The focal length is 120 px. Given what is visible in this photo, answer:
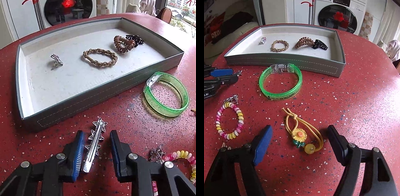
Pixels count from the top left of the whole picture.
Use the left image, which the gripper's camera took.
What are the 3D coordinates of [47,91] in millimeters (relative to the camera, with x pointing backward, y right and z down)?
(-165, -73, -10)

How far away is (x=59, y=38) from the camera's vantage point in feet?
0.821

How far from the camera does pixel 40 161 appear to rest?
0.109 meters

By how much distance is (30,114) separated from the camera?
0.129m

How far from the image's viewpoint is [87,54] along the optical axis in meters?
0.209

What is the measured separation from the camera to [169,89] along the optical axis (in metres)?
0.169

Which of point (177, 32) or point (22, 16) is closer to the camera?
point (177, 32)

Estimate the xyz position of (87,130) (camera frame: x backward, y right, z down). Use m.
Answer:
(-0.133, -0.012, 0.037)

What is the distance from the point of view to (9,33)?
589mm

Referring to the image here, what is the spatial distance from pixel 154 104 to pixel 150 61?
105mm

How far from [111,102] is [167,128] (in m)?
0.082

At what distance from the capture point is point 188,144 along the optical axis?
0.375 feet

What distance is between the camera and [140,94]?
0.535ft

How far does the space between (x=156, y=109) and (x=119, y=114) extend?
50mm

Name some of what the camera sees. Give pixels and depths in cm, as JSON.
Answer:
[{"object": "grey tray", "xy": [95, 102], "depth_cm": 14.4}]

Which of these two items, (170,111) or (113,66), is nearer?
(170,111)

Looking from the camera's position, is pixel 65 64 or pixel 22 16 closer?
pixel 65 64

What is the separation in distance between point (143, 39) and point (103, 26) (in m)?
0.113
